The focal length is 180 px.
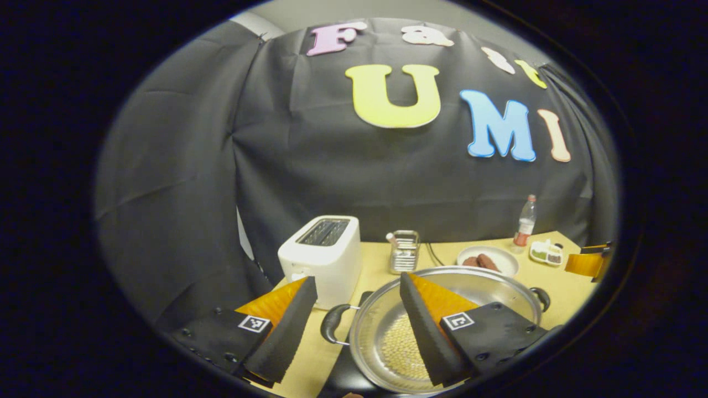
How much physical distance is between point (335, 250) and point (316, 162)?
0.42 m

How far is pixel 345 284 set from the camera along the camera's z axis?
30.5 centimetres

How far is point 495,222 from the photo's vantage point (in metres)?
0.54

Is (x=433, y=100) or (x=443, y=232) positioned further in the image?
(x=443, y=232)

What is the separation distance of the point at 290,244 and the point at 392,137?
0.47 meters

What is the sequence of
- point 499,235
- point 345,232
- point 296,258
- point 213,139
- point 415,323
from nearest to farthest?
point 415,323, point 296,258, point 345,232, point 213,139, point 499,235

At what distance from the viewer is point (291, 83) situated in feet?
1.79

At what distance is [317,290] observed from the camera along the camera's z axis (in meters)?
0.27

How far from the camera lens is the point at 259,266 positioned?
0.72 meters

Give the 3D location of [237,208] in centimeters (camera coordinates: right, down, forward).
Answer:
(-49.6, 3.5, 63.7)

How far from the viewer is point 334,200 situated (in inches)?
24.96

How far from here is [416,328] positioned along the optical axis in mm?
78

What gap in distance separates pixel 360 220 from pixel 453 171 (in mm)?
389

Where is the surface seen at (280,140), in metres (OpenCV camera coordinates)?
(-0.279, -0.263, 0.598)

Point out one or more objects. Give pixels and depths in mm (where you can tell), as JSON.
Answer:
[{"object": "black induction cooktop", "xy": [339, 371]}, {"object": "wire basket", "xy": [404, 251]}, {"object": "white toaster", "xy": [323, 257], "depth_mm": 254}, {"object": "steel pot", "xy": [475, 288], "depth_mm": 184}]

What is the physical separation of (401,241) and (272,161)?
57.1 cm

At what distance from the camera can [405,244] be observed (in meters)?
0.46
